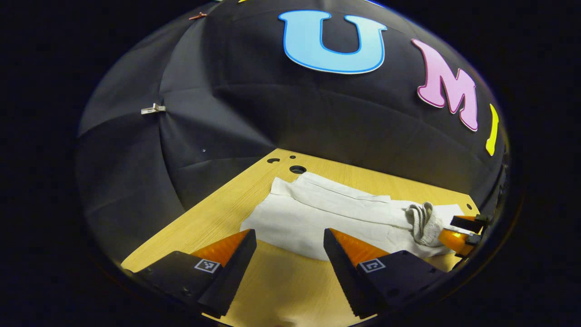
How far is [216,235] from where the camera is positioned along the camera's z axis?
0.672ft

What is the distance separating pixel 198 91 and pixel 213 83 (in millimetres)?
73

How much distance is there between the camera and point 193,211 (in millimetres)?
244

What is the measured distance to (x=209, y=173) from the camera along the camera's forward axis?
60.1 cm

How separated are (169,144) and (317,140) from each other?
1.976ft

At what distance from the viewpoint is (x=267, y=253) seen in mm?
188

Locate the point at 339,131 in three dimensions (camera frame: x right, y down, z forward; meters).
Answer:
(0.160, -0.128, 0.444)

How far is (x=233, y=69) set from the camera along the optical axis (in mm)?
379

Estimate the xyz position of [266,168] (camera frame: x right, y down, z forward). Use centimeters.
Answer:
(-7.9, 1.0, 46.3)

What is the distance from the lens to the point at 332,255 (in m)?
0.112

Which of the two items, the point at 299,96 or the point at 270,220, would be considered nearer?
the point at 270,220

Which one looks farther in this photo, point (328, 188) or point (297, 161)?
point (297, 161)

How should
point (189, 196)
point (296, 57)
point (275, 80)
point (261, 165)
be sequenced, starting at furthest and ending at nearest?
point (189, 196) > point (261, 165) > point (275, 80) > point (296, 57)

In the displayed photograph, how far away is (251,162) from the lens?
65.5 cm

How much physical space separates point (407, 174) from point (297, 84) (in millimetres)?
548

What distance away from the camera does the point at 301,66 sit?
325 mm

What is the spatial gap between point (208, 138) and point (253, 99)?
274 millimetres
